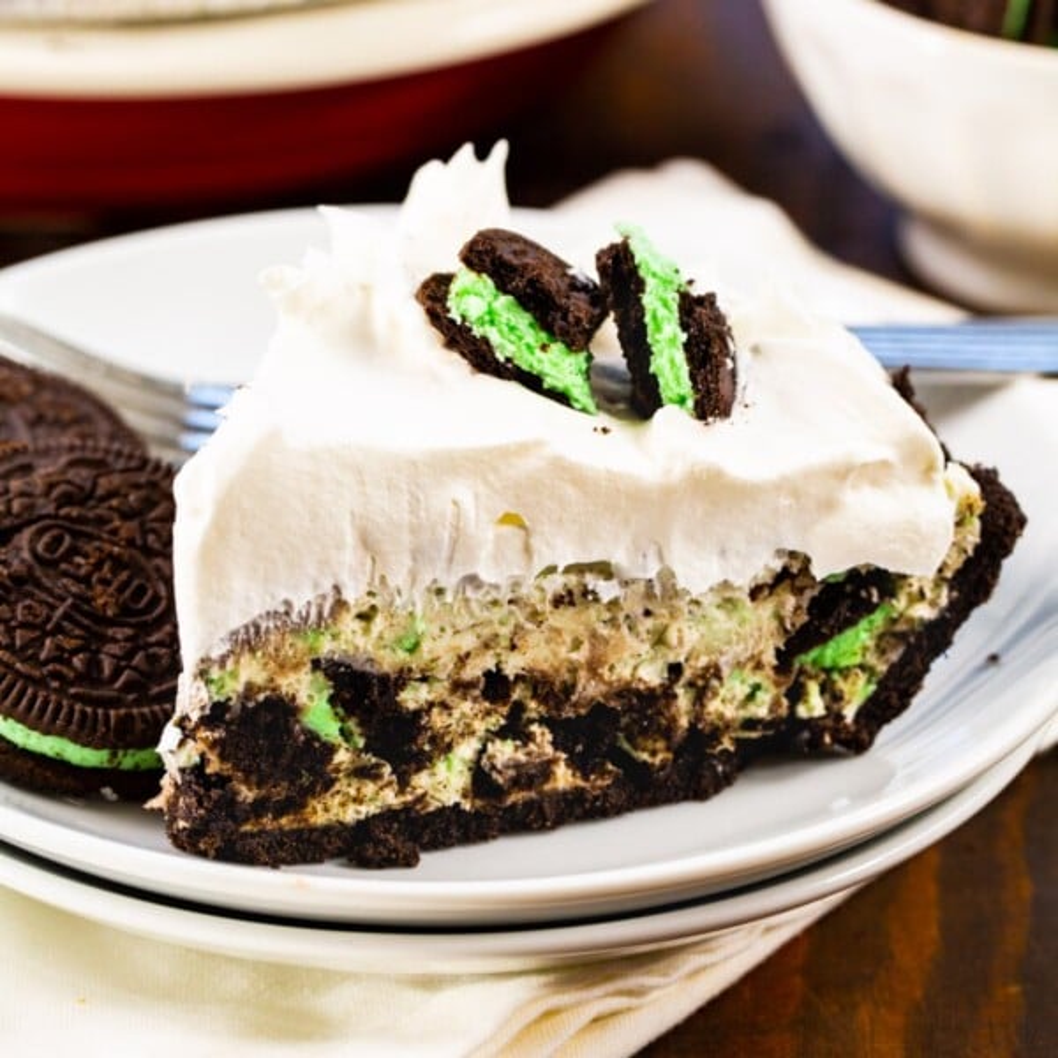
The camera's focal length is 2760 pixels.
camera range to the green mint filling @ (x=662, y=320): 41.9 centimetres.
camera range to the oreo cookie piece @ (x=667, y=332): 41.8 centimetres.
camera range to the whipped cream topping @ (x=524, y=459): 39.9 centimetres.
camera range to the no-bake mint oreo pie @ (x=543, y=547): 40.6 centimetres.
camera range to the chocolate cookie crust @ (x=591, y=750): 42.8 centimetres.
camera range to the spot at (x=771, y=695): 43.5 centimetres.
